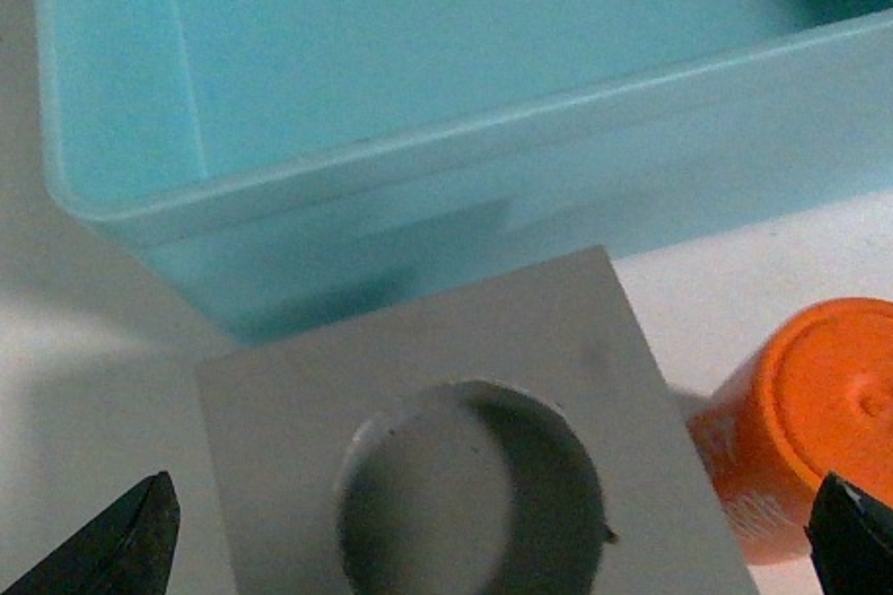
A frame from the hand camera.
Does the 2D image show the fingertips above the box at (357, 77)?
No.
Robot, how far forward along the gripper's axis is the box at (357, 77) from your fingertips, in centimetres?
21.3 cm.
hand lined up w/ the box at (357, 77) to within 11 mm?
No.
